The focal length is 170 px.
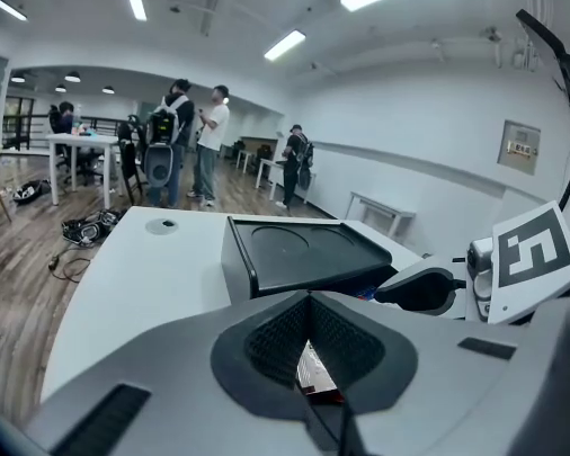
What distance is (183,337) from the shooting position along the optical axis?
0.057 metres

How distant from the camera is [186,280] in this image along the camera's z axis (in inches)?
8.71

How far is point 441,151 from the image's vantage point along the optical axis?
4.847 feet

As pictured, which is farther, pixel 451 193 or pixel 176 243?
pixel 451 193

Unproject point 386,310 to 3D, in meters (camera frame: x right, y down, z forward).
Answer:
(0.049, 0.042, 0.072)

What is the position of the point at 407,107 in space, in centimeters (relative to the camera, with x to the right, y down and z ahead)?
(173.8, -172.5, 172.1)

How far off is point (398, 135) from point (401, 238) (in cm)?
150.8

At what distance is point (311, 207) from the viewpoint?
354.4 centimetres

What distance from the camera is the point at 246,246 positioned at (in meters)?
0.206

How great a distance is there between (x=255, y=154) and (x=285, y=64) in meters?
2.648

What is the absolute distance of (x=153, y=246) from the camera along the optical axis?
10.23 inches

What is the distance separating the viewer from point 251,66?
10.067 feet

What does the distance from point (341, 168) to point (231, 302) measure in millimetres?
3147

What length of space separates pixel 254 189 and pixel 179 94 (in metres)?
2.498

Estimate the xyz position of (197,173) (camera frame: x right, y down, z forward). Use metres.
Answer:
(-1.245, -0.735, 2.231)

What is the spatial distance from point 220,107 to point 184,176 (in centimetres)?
198.2

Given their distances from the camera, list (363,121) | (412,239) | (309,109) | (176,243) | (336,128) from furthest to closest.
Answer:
(309,109)
(336,128)
(363,121)
(412,239)
(176,243)

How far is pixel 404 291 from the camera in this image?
6.50 inches

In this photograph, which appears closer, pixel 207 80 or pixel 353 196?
pixel 353 196

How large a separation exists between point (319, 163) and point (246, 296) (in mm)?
3587

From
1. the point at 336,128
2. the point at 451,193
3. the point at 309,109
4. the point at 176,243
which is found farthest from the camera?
the point at 309,109

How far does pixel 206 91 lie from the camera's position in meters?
3.314
